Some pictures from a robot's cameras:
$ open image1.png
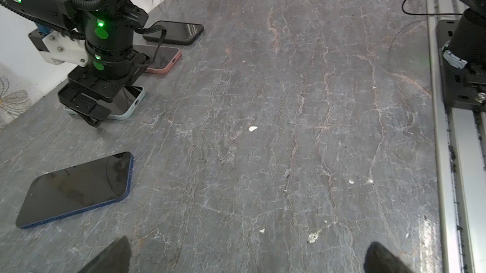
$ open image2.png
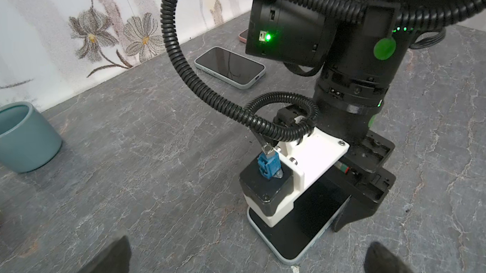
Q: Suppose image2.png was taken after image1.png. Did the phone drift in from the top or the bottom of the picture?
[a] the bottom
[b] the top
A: a
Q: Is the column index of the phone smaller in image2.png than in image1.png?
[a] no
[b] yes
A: a
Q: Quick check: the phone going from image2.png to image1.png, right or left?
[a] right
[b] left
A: b
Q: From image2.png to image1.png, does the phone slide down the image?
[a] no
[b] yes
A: b
